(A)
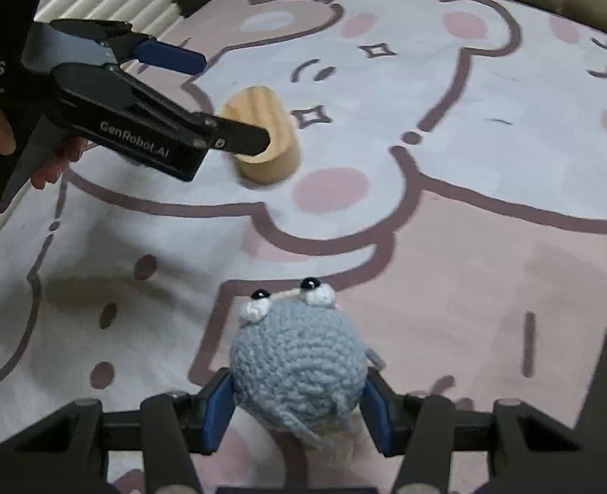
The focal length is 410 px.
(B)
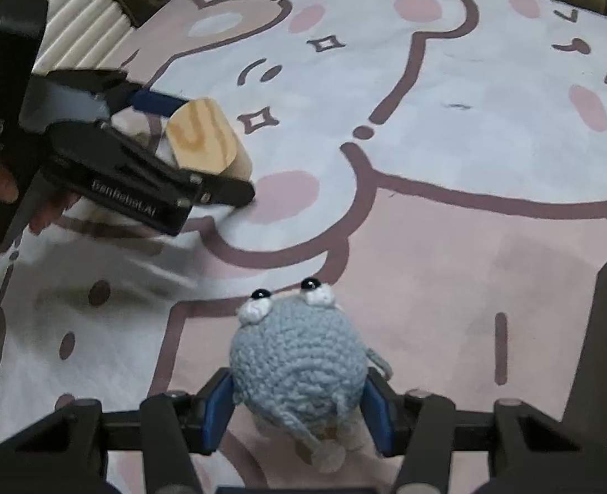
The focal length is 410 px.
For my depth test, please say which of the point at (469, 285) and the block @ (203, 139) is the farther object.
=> That would be the block @ (203, 139).
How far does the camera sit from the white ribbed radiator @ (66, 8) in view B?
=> Somewhere near 387 mm.
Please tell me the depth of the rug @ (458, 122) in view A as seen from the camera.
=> The depth is 277 mm.
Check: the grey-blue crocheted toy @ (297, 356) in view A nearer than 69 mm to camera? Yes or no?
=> No
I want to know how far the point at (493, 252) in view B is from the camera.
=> Looks like 206 mm.
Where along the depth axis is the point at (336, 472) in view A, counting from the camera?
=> I'd estimate 183 mm.
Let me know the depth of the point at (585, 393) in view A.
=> 170 mm from the camera.
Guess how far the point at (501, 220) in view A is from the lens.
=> Close to 233 mm.
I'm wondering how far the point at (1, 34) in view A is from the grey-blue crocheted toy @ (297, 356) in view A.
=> The distance is about 171 mm.
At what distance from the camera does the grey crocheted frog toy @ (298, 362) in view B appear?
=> It's about 112 mm away.
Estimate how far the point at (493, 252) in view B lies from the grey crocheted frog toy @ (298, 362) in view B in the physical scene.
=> About 142 mm.
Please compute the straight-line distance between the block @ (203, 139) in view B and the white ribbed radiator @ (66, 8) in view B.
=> I get 338 mm.
